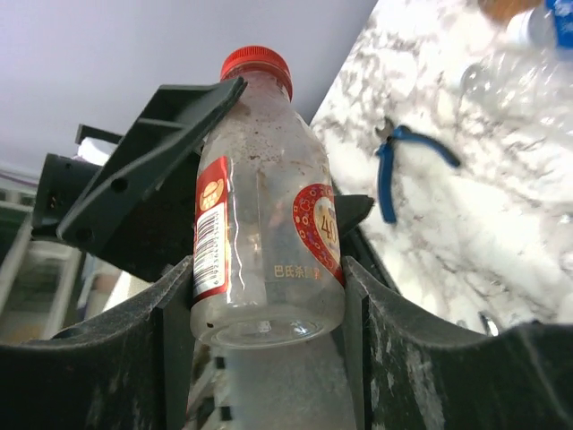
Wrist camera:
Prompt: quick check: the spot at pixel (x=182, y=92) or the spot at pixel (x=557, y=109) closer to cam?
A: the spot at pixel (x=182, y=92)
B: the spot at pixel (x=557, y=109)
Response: A

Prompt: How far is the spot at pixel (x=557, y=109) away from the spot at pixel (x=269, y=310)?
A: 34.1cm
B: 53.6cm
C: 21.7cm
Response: A

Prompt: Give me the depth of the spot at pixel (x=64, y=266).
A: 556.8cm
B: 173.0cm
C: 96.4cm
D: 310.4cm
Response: D

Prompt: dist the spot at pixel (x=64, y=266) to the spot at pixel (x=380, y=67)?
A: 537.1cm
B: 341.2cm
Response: B

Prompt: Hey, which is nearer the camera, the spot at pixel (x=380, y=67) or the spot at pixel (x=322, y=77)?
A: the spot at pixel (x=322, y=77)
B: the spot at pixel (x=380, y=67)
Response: B

